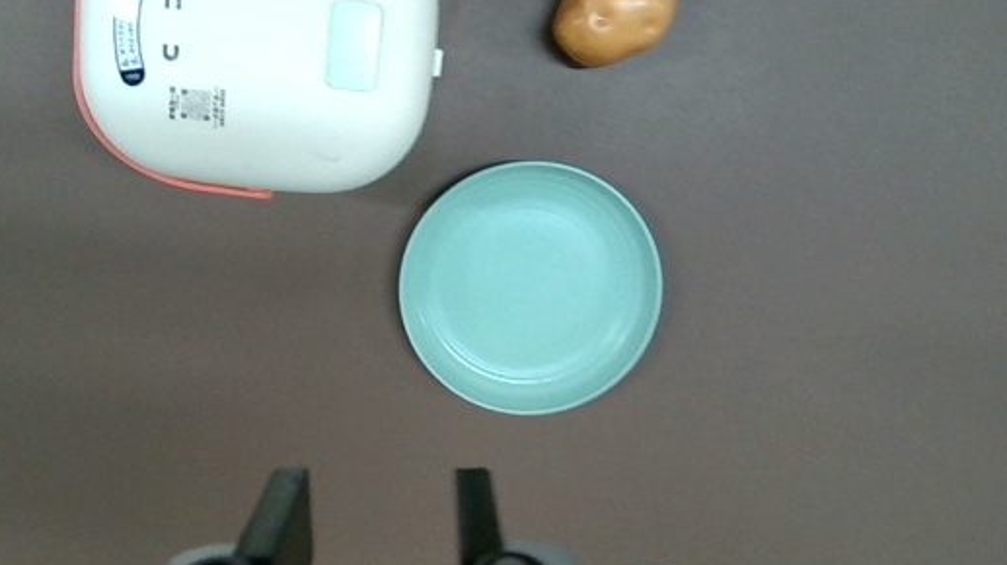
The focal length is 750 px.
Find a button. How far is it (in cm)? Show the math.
Position in the image: (355, 36)
Edges: (350, 90), (358, 1)
Apparent size = sqrt((358 - 350)^2 + (90 - 1)^2) = 89 px
True size ≈ 4.4 cm
Depth = focal length * true size / apparent size = 750 * 4.4 / 89 = 37.1 cm
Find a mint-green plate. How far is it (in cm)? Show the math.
Position in the image: (532, 287)
Edges: (400, 288), (661, 288)
Apparent size = 661 - 400 = 261 px
True size ≈ 19.8 cm
Depth = focal length * true size / apparent size = 750 * 19.8 / 261 = 56.9 cm
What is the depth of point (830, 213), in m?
0.574
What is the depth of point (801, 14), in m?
0.550
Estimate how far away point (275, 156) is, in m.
0.396
